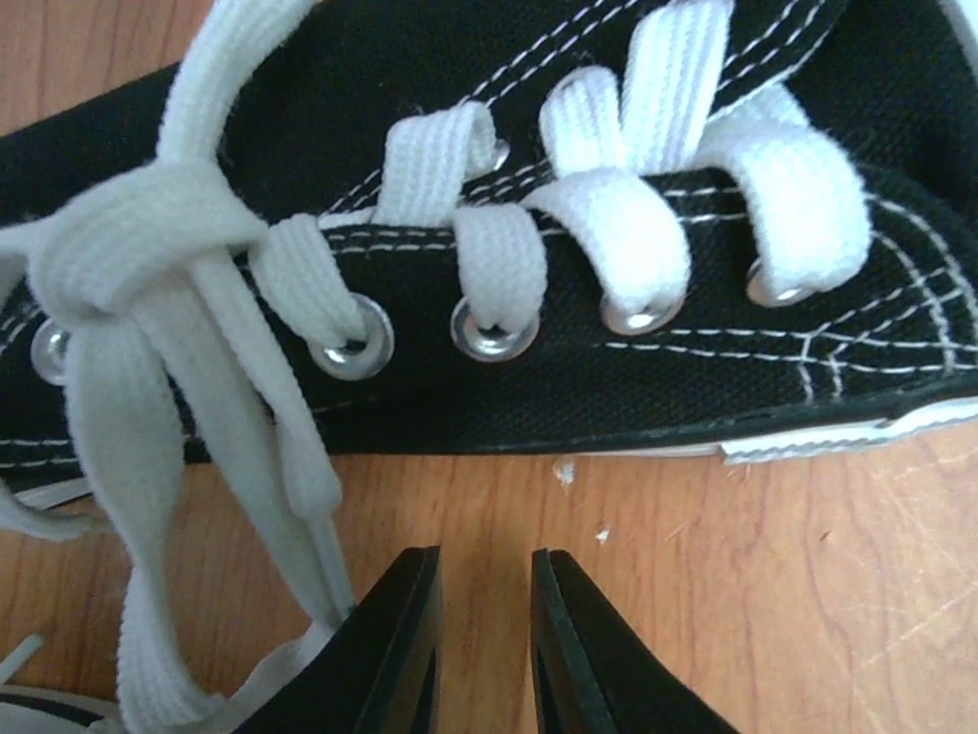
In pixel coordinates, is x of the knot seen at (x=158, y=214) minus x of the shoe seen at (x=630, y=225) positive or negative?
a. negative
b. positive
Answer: a
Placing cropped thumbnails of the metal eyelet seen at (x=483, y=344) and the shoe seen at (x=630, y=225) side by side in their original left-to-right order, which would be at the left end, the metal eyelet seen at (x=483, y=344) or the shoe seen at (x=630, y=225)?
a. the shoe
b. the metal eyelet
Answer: b
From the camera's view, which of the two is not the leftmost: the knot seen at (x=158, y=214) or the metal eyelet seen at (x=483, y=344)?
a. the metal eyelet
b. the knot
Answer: a
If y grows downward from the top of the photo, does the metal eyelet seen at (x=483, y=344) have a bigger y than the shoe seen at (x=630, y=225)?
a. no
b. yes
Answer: b
